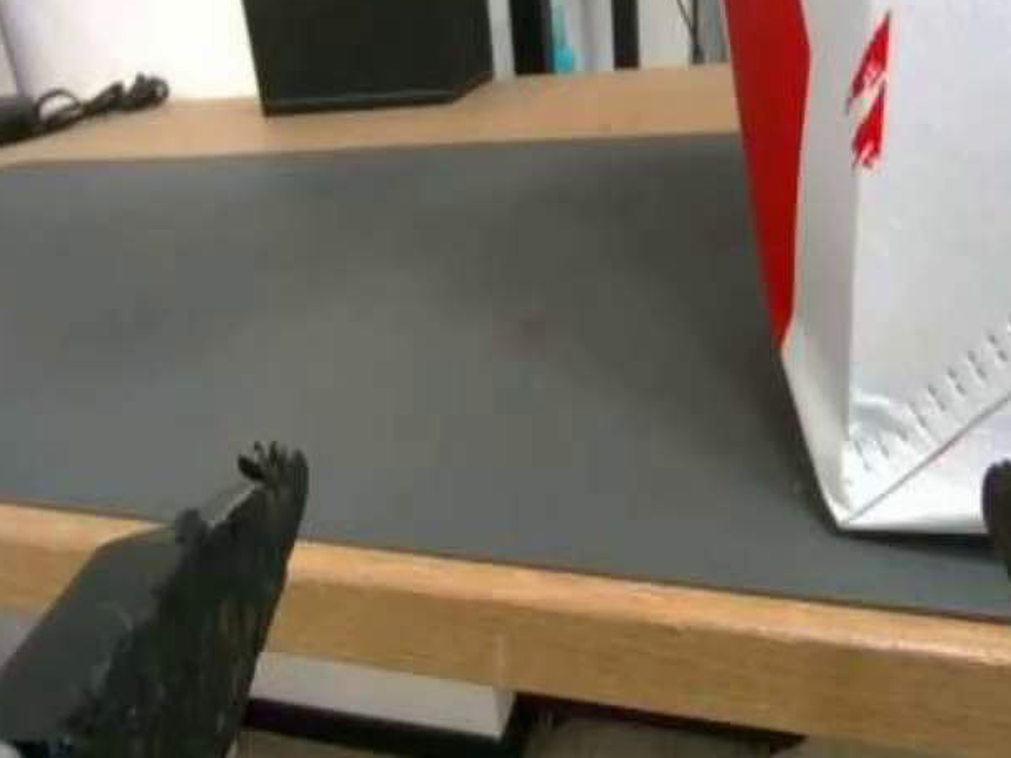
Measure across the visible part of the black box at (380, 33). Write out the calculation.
Physical size ~ 22.7 cm
Edge pixels: (251, 50), (488, 20)
Size in pixels = sqrt((488 - 251)**2 + (50 - 20)**2) = 239 px
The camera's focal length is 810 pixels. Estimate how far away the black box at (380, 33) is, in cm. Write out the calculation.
Depth = focal length * physical size / size in pixels = 810 * 22.7 / 239 = 76.9 cm
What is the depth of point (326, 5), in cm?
73.5
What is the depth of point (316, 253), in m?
0.433
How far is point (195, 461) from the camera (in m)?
0.273
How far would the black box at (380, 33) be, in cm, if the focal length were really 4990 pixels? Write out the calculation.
Depth = focal length * physical size / size in pixels = 4990 * 22.7 / 239 = 473.9 cm
